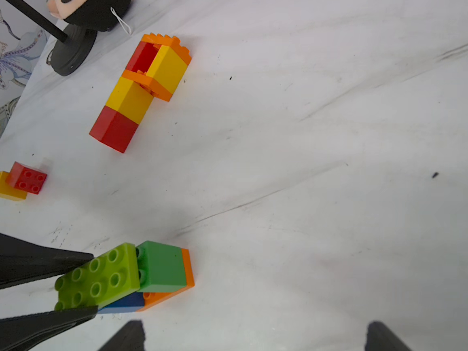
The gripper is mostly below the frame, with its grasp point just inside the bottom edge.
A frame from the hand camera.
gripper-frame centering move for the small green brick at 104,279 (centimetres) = left 9.9 / down 4.2
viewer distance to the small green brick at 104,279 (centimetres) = 17.8
